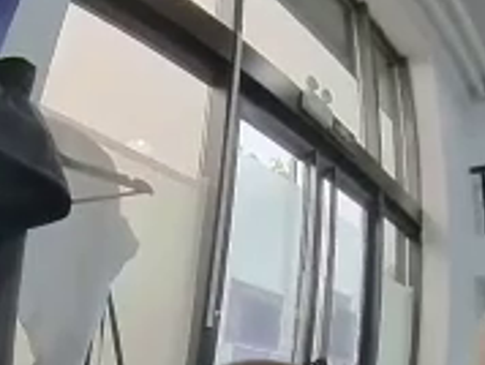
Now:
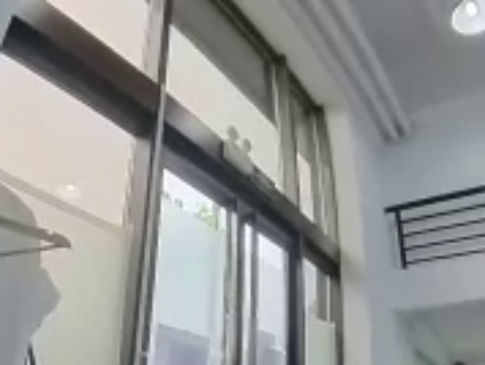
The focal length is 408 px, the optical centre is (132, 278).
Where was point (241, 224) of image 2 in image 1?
[319, 179]
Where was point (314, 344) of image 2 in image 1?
[391, 308]
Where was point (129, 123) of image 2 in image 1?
[205, 72]
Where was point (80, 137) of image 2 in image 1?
[154, 88]
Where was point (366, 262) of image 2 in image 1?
[449, 225]
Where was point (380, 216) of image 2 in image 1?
[464, 176]
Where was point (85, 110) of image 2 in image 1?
[159, 60]
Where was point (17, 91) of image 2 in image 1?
[91, 41]
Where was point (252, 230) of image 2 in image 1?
[330, 185]
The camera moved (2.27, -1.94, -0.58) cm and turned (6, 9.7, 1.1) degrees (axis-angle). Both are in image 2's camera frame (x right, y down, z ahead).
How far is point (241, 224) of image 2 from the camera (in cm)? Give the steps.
Same point in image 1: (319, 179)
Lens distortion: too large to triangulate
Depth ≈ 262.3 cm
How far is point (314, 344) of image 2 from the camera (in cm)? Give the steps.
Same point in image 1: (391, 308)
Lens distortion: too large to triangulate
Depth ≈ 327.7 cm
